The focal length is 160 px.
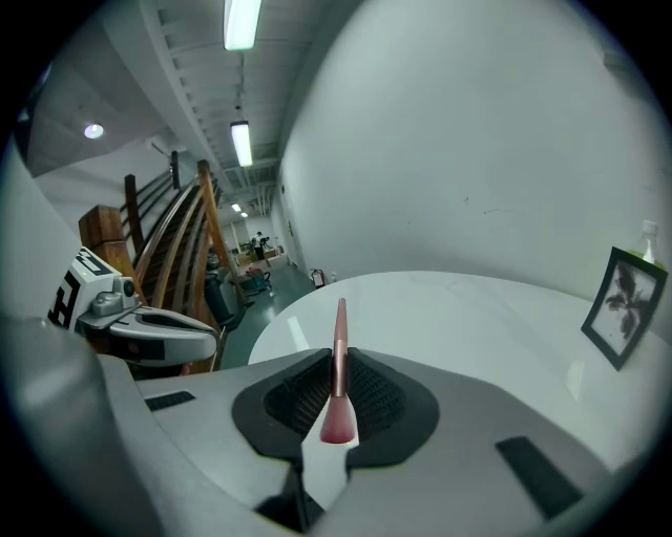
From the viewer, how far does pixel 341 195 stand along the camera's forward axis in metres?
1.02

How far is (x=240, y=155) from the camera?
72.01 inches

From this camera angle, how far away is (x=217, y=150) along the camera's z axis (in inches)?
72.41

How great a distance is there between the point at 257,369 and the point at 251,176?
13.919 ft

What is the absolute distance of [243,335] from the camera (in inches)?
63.75

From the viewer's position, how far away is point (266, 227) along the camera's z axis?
4.52 metres

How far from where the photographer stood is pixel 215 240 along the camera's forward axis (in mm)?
2025

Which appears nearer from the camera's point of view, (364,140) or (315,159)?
(364,140)

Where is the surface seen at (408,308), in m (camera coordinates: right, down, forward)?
(0.147, 0.083, 0.327)

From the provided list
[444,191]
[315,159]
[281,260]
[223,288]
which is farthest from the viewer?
[281,260]

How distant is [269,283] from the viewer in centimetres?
304.8

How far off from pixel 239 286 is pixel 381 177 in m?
2.65

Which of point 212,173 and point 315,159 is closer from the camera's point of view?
point 315,159

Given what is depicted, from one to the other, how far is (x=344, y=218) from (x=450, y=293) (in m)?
0.89

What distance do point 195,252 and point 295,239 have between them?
6.067 feet

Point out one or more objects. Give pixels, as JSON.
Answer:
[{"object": "slim handle", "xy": [340, 346]}]

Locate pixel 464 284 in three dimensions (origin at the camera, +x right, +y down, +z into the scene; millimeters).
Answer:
(328, 36, 361)

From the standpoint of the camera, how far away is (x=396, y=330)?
0.899 feet
